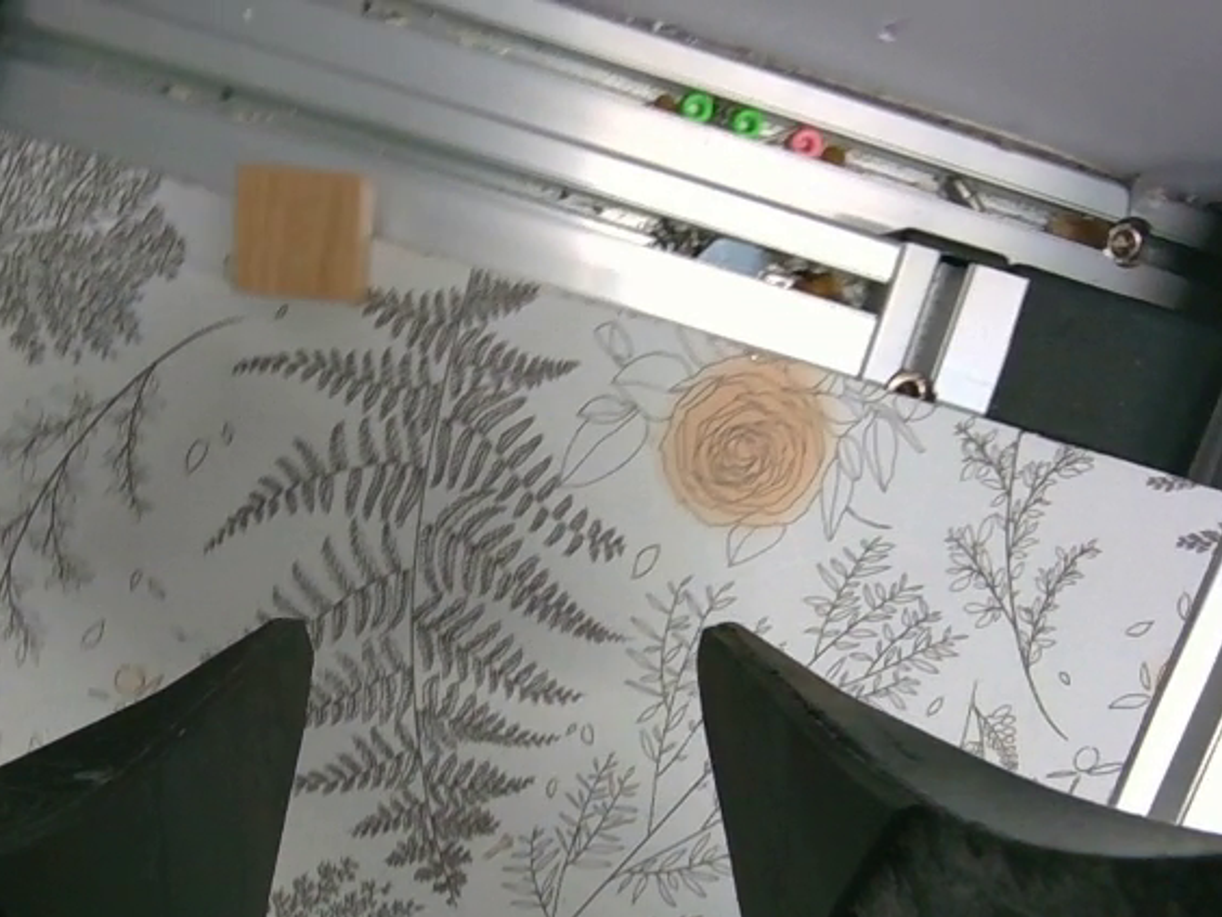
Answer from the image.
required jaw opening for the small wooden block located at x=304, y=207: 2.7 centimeters
